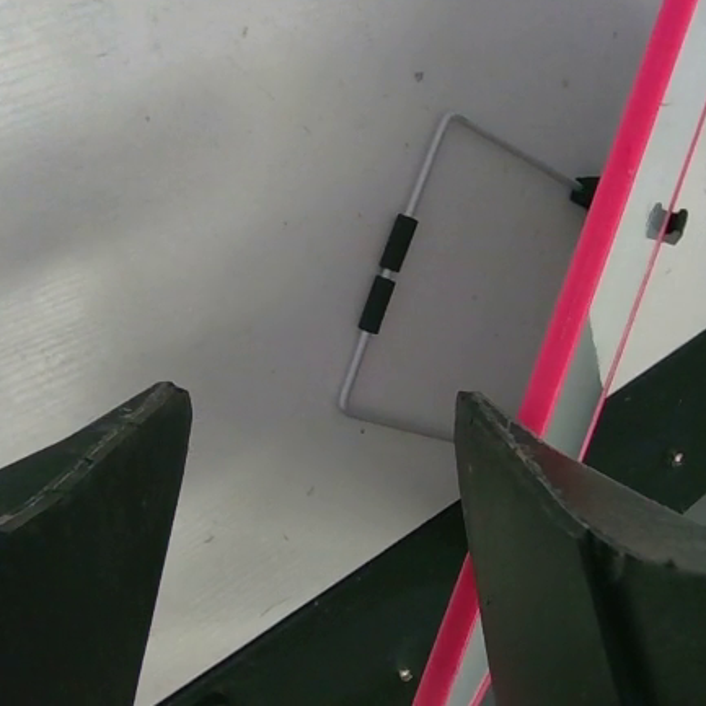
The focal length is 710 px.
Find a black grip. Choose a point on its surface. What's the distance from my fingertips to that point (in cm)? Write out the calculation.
Where the fingertips would meet: at (317, 403), depth ≈ 14.9 cm
Black grip: at (382, 291), depth ≈ 33.5 cm
Forward = object depth - fingertip depth = 33.5 - 14.9 = 18.6 cm
Right of the fingertips ≈ 2.4 cm
Down from the fingertips ≈ -3.2 cm
Distance = sqrt(forward^2 + right^2 + down^2) = sqrt(18.6^2 + 2.4^2 + (-3.2)^2) = 19.0 cm
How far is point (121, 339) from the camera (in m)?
0.28
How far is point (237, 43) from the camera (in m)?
0.28
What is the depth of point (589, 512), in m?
0.08
